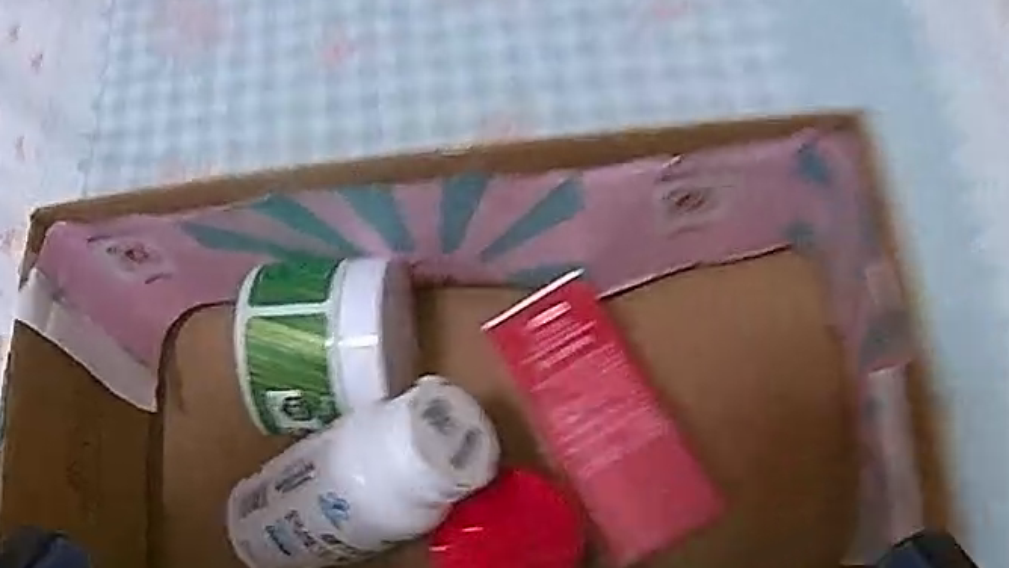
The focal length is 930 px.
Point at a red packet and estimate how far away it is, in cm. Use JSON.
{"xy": [591, 401], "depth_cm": 31.8}
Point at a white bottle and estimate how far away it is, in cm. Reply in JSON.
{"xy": [372, 482], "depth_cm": 28.9}
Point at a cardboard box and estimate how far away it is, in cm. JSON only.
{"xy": [742, 345], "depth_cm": 33.8}
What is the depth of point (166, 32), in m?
0.461
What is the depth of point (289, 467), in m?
0.311
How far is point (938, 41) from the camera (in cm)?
36.1
